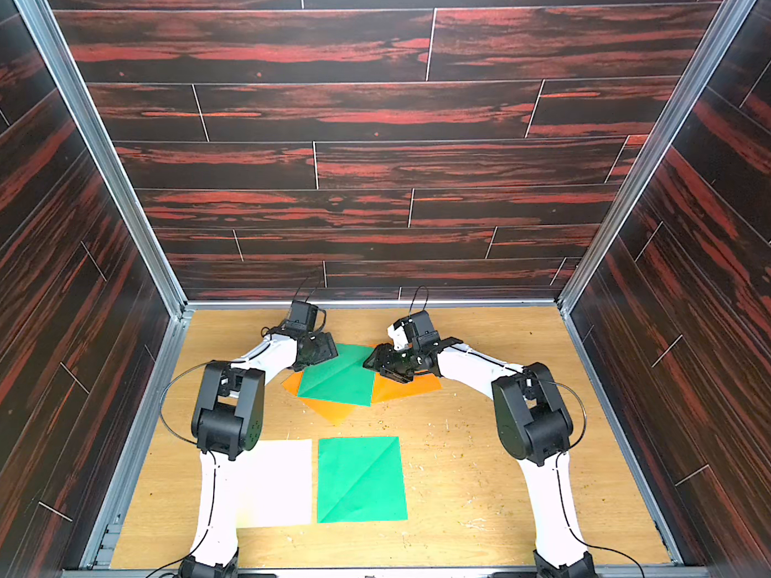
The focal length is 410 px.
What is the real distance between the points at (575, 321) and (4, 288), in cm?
137.7
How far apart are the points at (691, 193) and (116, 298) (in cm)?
124.6
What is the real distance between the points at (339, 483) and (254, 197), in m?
0.693
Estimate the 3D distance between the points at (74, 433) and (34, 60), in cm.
69.4
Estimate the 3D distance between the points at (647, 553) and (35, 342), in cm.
122.1
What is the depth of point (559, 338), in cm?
116.8
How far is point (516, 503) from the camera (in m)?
0.864
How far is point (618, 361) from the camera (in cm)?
102.4
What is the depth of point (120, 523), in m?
0.848
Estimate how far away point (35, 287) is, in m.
0.715
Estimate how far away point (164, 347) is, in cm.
118.9
